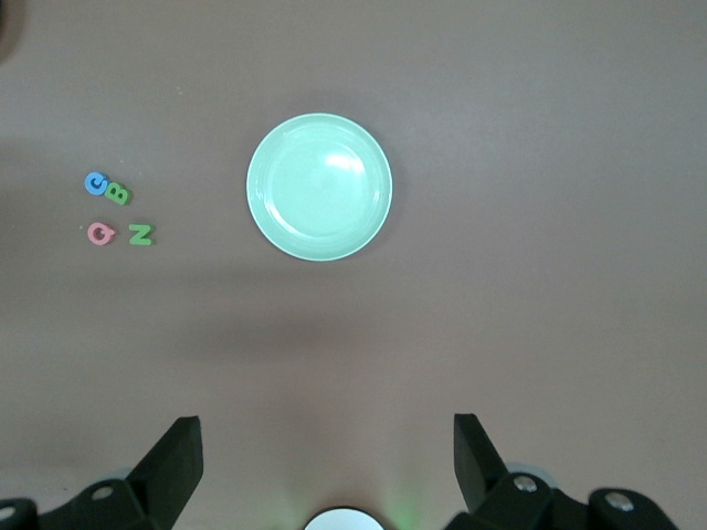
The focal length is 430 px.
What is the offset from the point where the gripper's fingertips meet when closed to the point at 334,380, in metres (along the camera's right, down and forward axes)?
(-0.023, 0.114, 0.491)

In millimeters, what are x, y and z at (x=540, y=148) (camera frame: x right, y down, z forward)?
(255, -164, 588)

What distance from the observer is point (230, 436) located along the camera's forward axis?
26.62 inches

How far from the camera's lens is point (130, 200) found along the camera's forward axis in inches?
24.22

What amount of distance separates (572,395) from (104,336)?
28.52 inches

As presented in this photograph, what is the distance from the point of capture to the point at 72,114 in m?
0.596

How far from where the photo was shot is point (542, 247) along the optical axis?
2.006 ft

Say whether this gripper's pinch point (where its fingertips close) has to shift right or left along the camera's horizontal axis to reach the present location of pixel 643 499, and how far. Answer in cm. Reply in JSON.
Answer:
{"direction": "right", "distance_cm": 7.5}

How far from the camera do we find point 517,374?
64.5 cm

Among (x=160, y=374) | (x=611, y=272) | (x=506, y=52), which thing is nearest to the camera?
(x=506, y=52)

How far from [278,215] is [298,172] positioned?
0.219ft

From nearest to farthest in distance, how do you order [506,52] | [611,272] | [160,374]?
[506,52], [611,272], [160,374]

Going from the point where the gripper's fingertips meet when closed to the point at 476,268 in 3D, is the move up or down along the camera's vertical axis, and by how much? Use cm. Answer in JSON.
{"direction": "up", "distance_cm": 5.7}

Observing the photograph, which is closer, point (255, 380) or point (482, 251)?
point (482, 251)

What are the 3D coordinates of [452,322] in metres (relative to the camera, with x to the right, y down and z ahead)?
(0.143, 0.083, 0.634)

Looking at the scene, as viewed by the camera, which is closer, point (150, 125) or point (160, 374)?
point (150, 125)

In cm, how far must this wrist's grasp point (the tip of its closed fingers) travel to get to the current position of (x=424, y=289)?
47.7

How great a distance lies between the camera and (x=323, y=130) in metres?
0.585

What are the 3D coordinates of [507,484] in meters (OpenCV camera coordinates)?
(0.037, 0.053, 0.104)

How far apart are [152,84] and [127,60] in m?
0.046

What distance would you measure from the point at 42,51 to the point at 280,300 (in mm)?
474

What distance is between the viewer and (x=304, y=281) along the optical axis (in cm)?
62.9

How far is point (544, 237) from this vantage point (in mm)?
609

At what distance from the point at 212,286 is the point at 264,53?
0.336m

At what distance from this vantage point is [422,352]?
0.644 m

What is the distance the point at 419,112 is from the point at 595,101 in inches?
9.44
